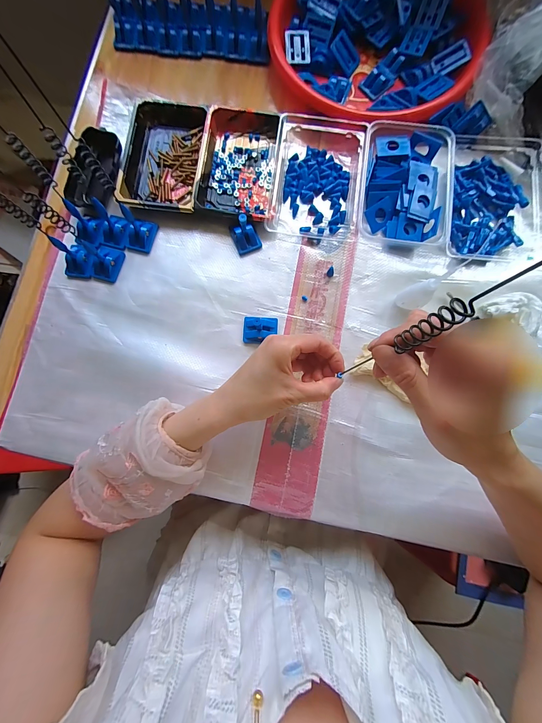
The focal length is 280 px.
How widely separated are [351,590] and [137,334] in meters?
0.391

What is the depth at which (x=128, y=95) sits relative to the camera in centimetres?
42.4

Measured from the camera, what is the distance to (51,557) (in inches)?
10.48

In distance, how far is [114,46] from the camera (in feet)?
1.446

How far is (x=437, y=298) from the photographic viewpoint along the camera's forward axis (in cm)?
37.2

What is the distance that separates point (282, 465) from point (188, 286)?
0.263m

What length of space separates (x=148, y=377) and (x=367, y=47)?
0.582 m

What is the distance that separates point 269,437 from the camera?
34.8 centimetres

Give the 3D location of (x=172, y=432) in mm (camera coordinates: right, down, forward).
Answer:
(-98, 71, 279)

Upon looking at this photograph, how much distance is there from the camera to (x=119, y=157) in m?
0.391

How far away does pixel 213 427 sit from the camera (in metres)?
0.269

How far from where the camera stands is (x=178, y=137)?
0.410m

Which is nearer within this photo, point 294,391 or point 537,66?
point 294,391

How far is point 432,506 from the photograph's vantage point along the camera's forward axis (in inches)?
13.16

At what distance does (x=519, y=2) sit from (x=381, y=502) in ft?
2.171

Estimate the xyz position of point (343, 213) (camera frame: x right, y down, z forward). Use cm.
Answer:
(10.0, -20.4, 38.6)

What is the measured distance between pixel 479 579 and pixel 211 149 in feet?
3.084

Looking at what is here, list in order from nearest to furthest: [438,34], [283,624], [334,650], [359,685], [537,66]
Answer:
[359,685], [334,650], [283,624], [537,66], [438,34]

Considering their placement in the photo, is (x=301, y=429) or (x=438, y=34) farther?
(x=438, y=34)

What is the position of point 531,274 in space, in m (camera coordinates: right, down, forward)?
(0.351, -0.117, 0.377)

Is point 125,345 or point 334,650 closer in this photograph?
point 334,650

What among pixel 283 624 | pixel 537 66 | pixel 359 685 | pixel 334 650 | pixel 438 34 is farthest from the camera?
pixel 438 34

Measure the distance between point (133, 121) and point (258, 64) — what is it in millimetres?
213
